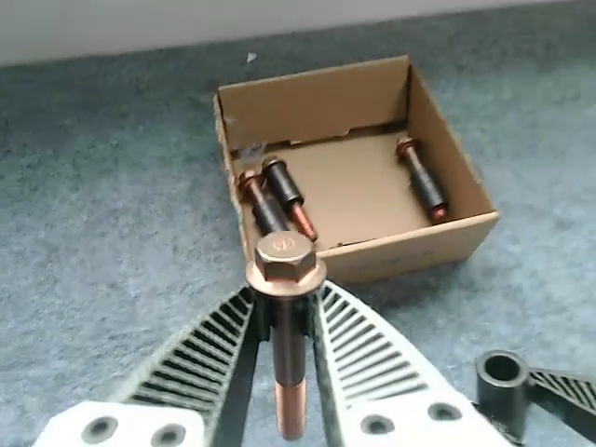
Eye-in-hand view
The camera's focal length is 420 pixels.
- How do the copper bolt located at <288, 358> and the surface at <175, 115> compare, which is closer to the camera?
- Going with the copper bolt located at <288, 358>.
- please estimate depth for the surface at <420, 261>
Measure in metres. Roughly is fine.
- Its depth is about 0.28 m.
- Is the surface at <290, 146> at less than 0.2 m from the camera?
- no
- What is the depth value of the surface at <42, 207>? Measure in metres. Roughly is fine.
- The surface at <42, 207> sits about 0.32 m away.
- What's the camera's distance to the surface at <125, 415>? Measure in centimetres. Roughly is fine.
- The depth is 7 cm.
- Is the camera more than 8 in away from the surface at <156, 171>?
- yes
